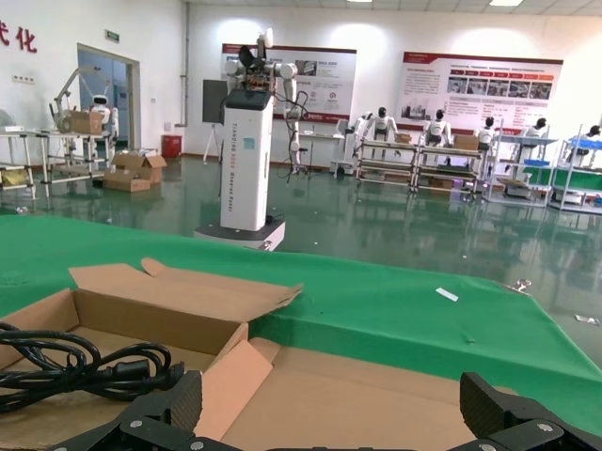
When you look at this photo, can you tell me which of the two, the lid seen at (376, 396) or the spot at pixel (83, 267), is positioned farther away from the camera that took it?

The spot at pixel (83, 267)

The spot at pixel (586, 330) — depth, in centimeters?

219.6 cm

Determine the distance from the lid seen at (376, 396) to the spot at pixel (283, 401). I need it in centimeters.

10.4 cm

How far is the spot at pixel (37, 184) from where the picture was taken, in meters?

4.451 m

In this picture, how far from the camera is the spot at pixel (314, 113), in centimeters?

651.4 cm

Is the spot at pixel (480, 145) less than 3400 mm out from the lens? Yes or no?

No

